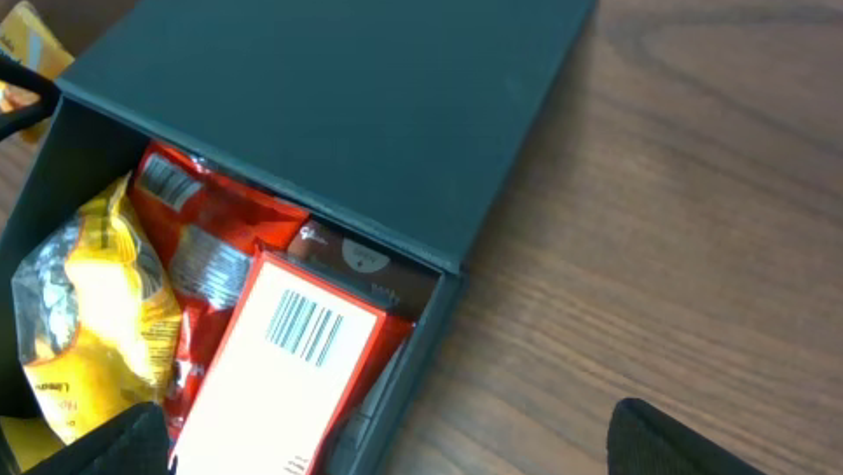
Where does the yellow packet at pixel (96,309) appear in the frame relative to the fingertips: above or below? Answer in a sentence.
In the frame, the yellow packet at pixel (96,309) is above the fingertips.

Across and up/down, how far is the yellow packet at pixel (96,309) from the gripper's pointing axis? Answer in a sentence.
The gripper should go 12.6 cm left and 6.2 cm down.

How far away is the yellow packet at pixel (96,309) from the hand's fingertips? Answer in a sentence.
Distance is 19.9 cm.

